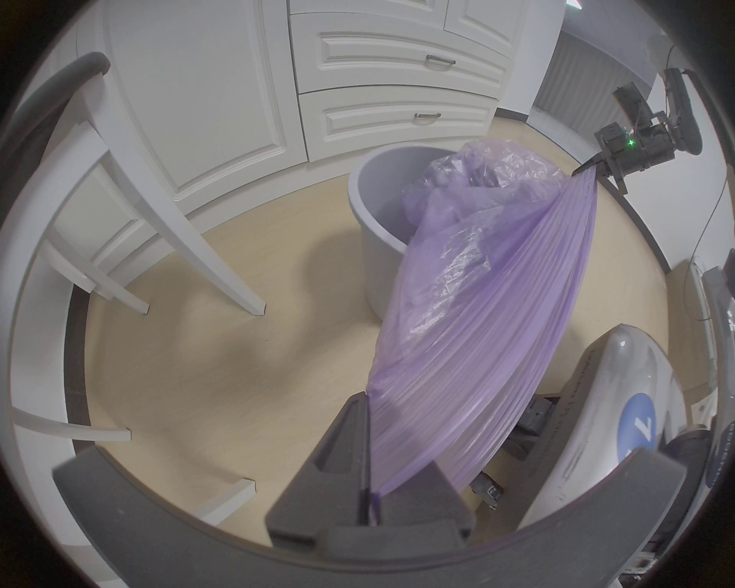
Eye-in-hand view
What's the distance from my viewpoint to the point at (249, 311)?
Answer: Roughly 34.6 centimeters.
What's the distance from my viewpoint to the point at (339, 351)?
Answer: Roughly 34.3 centimeters.
What's the distance from my viewpoint to the point at (256, 206)?
Answer: Roughly 50.4 centimeters.
What's the distance from my viewpoint to the point at (281, 387)?
Answer: Roughly 31.1 centimeters.
What's the distance from my viewpoint to the point at (295, 130)?
Answer: Roughly 37.2 centimeters.
What's the distance from my viewpoint to the point at (367, 164)?
Answer: Roughly 20.1 centimeters.
Check whether the distance from the camera to the point at (278, 443) is below 50 centimeters. Reply YES or NO.
Answer: YES.
